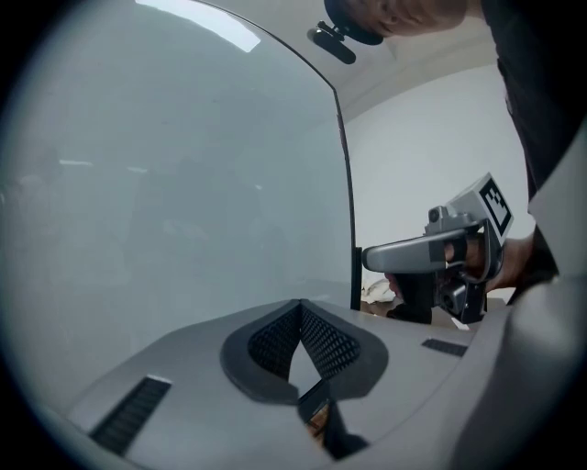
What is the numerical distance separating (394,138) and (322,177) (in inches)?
52.77

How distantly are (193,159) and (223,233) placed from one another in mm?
82

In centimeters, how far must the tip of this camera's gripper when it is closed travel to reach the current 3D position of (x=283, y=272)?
8.1

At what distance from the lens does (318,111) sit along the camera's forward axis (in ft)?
0.84

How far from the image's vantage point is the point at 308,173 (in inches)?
8.88

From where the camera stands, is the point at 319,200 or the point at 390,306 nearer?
the point at 319,200

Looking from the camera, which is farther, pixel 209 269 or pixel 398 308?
pixel 398 308

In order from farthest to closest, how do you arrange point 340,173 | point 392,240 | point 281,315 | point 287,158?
point 392,240 > point 340,173 > point 287,158 > point 281,315

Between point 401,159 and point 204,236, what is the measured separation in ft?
4.71

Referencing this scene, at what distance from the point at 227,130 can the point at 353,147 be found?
64.34 inches

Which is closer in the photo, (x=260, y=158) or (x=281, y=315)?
(x=281, y=315)

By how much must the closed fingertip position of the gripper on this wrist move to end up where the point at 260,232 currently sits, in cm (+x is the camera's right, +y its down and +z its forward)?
(-5.1, -5.5, 5.3)

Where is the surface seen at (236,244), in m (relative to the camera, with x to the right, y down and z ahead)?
(-0.065, 0.011, 0.142)

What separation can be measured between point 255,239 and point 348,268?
25.1 centimetres

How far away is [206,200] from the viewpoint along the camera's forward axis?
12.1cm

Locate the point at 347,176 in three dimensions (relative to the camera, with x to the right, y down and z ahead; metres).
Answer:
(0.129, -0.145, 0.322)

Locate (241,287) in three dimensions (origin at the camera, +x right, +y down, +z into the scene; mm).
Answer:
(-61, 60, 144)

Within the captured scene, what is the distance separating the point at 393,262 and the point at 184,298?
0.646 feet

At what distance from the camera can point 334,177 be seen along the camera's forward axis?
0.28 metres

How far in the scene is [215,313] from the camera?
122 mm

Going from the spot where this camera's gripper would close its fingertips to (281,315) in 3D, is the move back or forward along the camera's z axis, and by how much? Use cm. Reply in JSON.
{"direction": "back", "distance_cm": 2.4}

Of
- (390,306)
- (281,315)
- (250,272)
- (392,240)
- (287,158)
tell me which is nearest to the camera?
(281,315)

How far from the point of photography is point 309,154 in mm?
229

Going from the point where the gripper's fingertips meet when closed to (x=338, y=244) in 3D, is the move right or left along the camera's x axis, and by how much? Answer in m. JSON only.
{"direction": "right", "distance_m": 0.084}

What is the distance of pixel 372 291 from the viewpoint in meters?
0.82

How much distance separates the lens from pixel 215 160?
0.409 feet

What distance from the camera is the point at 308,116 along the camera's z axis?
0.23 metres
